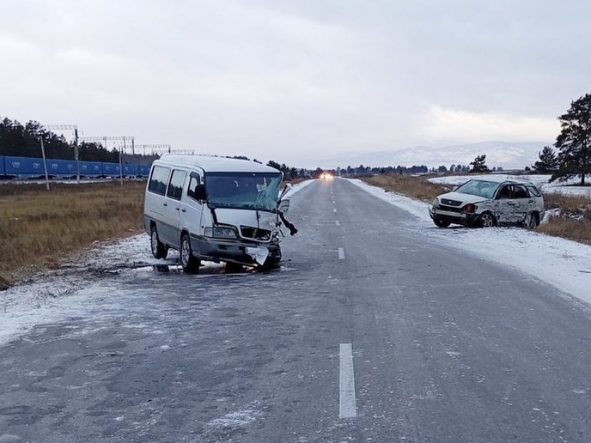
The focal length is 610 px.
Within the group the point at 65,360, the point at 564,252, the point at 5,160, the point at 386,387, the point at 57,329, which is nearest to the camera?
the point at 386,387

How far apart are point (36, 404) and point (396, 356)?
3.44 m

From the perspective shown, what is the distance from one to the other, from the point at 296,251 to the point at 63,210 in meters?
18.4

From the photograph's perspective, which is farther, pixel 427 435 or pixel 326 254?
pixel 326 254

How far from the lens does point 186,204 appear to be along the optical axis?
12766 mm

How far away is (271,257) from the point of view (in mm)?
12916

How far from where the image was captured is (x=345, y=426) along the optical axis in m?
4.58

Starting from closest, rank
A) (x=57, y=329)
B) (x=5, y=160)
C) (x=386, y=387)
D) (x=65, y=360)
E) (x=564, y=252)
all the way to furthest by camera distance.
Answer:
(x=386, y=387) → (x=65, y=360) → (x=57, y=329) → (x=564, y=252) → (x=5, y=160)

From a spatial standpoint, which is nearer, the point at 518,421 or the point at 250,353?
the point at 518,421

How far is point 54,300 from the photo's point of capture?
32.2 ft

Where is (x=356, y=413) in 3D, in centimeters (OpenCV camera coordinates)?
(48, 151, 482)

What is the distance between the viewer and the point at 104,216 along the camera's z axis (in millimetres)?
25980

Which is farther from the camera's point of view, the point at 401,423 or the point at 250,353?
the point at 250,353

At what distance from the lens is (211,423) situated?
4.70m

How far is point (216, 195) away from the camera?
1243cm

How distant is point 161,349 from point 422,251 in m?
9.66

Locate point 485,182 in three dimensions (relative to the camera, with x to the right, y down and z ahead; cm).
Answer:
(698, -143, 2246)

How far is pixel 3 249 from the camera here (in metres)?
15.6

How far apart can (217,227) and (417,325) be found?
5444mm

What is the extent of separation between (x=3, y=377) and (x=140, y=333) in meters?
1.85

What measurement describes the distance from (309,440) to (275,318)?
3980mm

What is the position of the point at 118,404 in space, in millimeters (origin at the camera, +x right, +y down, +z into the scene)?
(-1488, 1539, 5159)

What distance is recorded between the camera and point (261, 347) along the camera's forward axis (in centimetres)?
686
